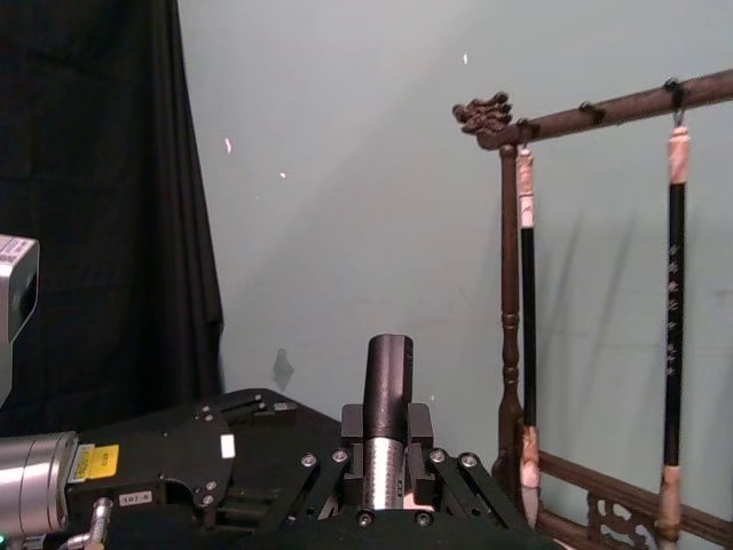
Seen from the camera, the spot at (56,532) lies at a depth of 26.6 centimetres.
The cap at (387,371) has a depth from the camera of 16.9 centimetres.
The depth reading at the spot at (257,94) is 74.6 centimetres.
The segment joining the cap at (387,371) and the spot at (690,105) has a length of 21.1 centimetres.
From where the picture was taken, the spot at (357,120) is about 57.8 centimetres away.
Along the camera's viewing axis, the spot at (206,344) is 92.3 centimetres out.
